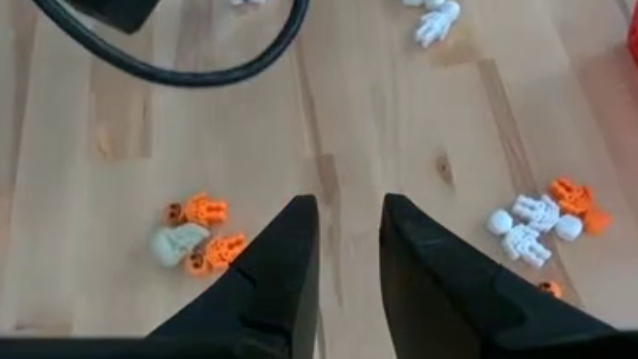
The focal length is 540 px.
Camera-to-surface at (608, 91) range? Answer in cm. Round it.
32 cm

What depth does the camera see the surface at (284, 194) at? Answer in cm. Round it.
32 cm

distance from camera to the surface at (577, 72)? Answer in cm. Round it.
33 cm

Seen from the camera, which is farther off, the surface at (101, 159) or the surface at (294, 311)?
the surface at (101, 159)

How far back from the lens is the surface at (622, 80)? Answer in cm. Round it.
33 cm

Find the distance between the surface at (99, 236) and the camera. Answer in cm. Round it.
32 cm

